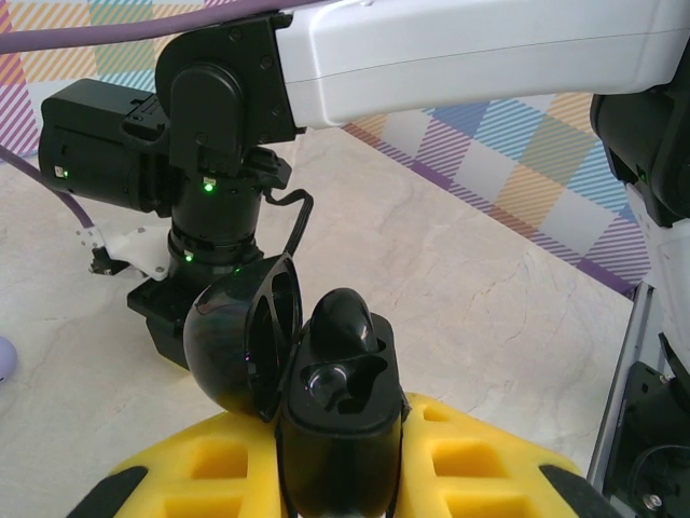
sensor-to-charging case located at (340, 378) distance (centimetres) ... 7.4
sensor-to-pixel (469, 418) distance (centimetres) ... 7.3
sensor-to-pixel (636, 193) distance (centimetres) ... 26.8
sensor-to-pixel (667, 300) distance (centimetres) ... 31.5
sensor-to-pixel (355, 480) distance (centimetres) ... 6.2
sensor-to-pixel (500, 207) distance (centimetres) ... 77.0
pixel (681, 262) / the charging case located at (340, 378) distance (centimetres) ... 28.6
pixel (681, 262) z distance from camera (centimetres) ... 26.2
